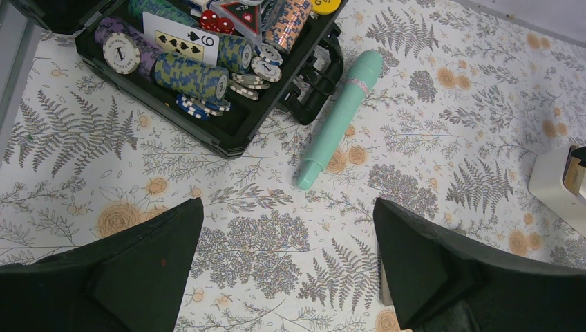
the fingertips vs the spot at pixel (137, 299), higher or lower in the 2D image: higher
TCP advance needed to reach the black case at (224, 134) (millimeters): 161
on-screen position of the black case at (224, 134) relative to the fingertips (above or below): above
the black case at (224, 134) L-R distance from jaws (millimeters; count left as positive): 76
